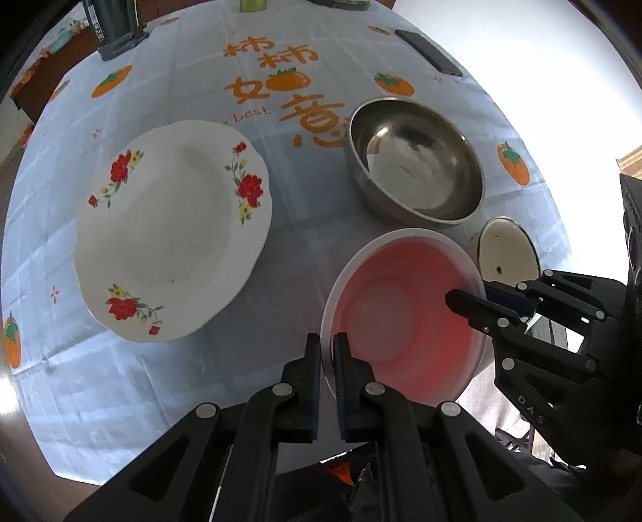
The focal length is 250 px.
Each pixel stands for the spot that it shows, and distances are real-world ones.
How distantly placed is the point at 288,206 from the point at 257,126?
0.099m

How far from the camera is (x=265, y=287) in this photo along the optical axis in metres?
0.188

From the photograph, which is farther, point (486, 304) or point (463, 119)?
point (463, 119)

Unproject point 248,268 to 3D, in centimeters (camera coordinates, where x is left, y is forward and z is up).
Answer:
(4.5, 14.4, 0.5)

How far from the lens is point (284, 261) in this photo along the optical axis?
194 millimetres

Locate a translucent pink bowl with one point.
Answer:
(401, 321)

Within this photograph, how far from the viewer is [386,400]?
0.071 metres

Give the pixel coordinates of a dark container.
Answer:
(116, 28)

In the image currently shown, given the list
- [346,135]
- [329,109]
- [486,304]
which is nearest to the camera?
[486,304]

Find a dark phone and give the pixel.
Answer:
[429, 52]

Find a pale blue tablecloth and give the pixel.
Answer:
[225,401]

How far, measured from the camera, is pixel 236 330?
7.06 inches

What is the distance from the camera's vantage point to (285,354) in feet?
0.599

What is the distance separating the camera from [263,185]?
6.11 inches

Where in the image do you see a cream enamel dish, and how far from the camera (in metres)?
[507,252], 0.218 metres

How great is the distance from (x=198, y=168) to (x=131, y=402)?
0.216 meters

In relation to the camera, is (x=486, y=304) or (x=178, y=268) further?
(x=178, y=268)

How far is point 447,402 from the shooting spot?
0.067 metres

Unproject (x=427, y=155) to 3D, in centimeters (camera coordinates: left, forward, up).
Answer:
(-9.9, 20.0, 11.6)

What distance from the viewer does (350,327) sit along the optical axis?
6.71 inches

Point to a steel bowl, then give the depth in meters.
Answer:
(417, 160), 0.207 meters

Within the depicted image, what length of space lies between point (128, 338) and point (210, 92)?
27.6 cm

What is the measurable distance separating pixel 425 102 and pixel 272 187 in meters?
0.256
